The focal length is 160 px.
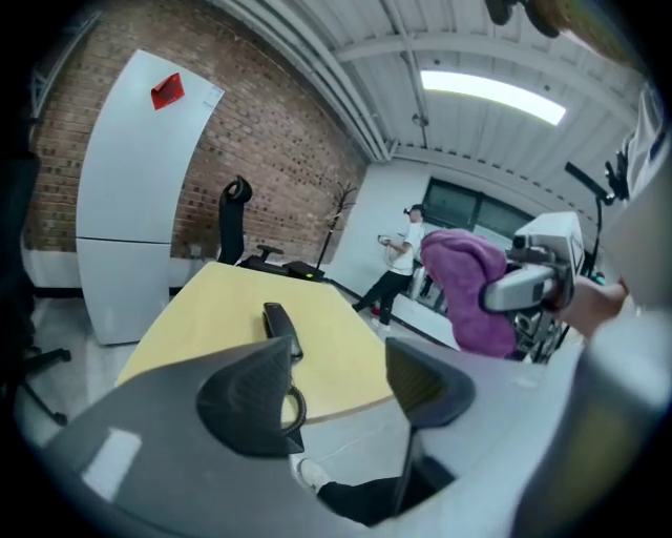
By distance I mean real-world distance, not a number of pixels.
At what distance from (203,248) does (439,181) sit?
341.7cm

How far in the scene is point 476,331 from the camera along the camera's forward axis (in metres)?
0.113

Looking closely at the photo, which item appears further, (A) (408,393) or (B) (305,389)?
(B) (305,389)

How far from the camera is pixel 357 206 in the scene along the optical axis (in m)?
2.776

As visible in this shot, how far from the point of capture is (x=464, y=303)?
0.122 meters

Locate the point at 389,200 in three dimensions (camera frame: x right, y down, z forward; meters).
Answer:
(0.866, -1.067, 2.499)

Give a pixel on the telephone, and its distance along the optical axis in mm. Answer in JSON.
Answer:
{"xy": [278, 325], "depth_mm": 290}

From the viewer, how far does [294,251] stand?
83.82 inches

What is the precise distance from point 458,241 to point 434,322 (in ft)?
9.020

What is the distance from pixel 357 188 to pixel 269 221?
176.5 centimetres

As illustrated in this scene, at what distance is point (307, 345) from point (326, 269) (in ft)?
8.758

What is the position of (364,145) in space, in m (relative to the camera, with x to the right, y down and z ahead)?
(0.423, -1.839, 2.117)

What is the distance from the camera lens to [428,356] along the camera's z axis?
0.202ft

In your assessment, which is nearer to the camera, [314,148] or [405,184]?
[314,148]

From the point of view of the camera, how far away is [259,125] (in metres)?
1.049

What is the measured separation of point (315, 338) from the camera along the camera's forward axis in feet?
1.232

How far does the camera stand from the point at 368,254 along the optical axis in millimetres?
2703

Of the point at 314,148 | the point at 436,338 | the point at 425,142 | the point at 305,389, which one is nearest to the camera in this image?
the point at 305,389
